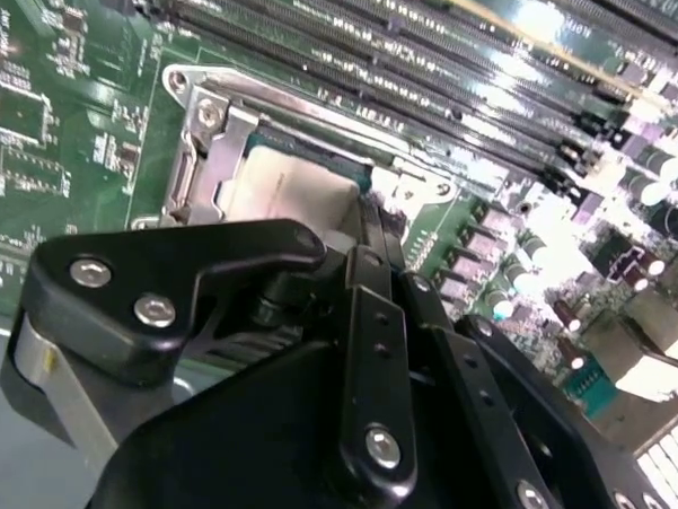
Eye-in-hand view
Where along the depth axis is point (x=634, y=64), counting from the camera?
[1] 13.7 cm [2] 23.9 cm
1
Please determine how far apart point (x=283, y=376) and point (x=65, y=366) are.
[1] 7.8 cm [2] 11.9 cm [3] 5.1 cm [4] 3.4 cm
4
I'd like the distance from the camera to point (x=420, y=506).
[1] 6.5 cm [2] 3.1 cm [3] 13.3 cm
1
